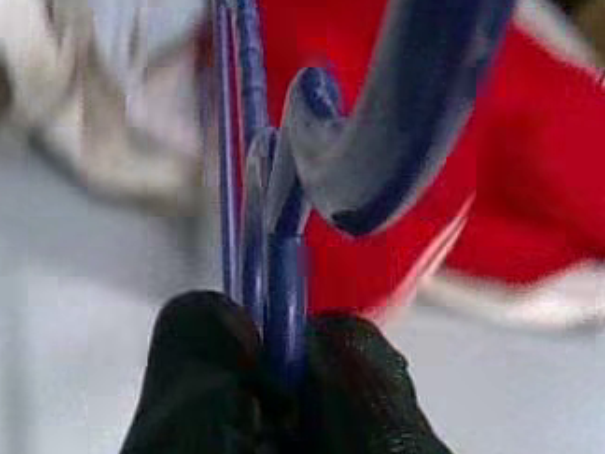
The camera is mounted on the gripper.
1. Compared with the surface at (62,410), is the surface at (25,144) closer to the camera?
no
2. How far is the surface at (60,174) to the surface at (25,144), in mm? Tell me briefly.
Estimated: 18 mm.
3. Give the depth of the surface at (109,266) relative to the camera. Report lengths in mm. Tell me briefly.
Around 259 mm.
